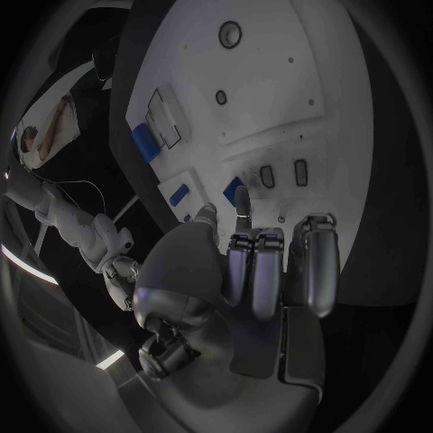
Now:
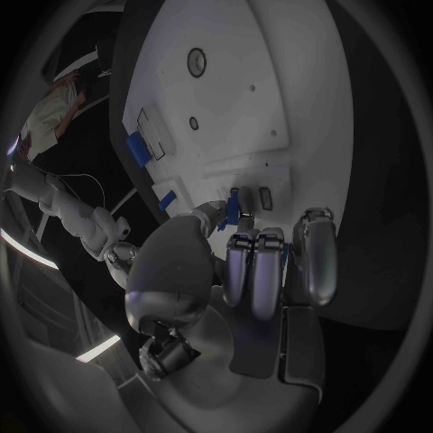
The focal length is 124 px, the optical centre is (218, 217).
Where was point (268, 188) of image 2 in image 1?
[304, 160]
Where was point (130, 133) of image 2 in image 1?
[134, 127]
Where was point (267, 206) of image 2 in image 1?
[301, 181]
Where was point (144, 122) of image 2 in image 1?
[158, 105]
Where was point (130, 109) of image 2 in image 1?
[137, 100]
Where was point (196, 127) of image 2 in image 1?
[223, 101]
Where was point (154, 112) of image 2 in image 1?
[169, 94]
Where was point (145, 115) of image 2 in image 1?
[160, 95]
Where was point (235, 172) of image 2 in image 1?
[267, 148]
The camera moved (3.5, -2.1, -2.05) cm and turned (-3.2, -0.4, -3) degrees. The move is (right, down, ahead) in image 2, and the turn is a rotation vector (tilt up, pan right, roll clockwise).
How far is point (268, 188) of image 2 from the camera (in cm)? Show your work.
In image 1: (304, 160)
Lens distortion: too large to triangulate
Depth ≈ 11.2 cm
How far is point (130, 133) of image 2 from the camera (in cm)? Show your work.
In image 1: (134, 127)
Lens distortion: too large to triangulate
Depth ≈ 23.7 cm
